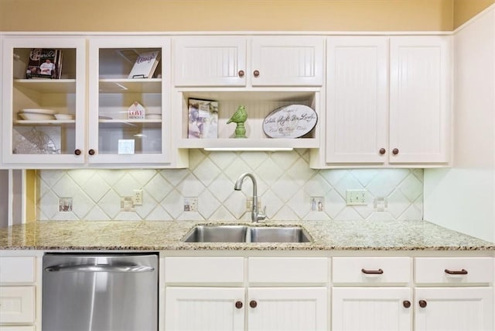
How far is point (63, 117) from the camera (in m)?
1.808
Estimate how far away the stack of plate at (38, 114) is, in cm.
182.0
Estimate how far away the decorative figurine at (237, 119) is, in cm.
188.8
